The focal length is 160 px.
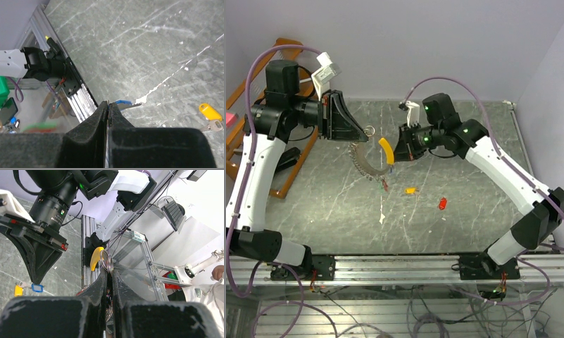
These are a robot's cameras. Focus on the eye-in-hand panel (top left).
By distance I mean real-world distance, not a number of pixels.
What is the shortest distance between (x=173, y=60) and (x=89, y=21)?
29.0 cm

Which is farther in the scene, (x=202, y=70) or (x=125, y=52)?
(x=125, y=52)

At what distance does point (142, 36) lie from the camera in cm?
41.0

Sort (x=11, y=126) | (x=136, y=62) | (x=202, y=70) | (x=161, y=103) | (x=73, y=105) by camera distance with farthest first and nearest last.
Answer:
(x=11, y=126) > (x=73, y=105) > (x=136, y=62) > (x=161, y=103) > (x=202, y=70)

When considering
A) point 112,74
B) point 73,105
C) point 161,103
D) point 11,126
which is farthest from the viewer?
point 11,126

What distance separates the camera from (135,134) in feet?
0.109

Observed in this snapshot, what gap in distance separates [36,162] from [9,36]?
834mm

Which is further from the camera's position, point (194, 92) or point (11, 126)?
point (11, 126)

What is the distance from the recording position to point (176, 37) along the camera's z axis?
364 mm

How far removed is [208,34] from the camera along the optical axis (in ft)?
1.081

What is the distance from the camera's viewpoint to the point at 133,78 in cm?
42.5

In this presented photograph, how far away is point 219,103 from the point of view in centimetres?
31.9

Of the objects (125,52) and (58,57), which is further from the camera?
(58,57)

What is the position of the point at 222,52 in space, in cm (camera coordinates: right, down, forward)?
(22.1, -6.4, 31.6)

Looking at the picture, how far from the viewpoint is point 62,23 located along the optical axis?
0.580 metres

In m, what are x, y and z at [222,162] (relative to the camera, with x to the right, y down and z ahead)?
(0.223, 0.158, 0.317)

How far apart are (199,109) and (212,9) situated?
8.21 inches

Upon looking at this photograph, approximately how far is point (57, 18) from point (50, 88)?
260 mm

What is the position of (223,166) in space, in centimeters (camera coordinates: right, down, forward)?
(22.4, 16.5, 31.6)

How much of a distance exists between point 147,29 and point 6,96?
0.735m

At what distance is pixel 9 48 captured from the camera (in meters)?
0.759

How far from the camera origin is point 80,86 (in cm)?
52.8

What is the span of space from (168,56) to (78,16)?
0.331 m
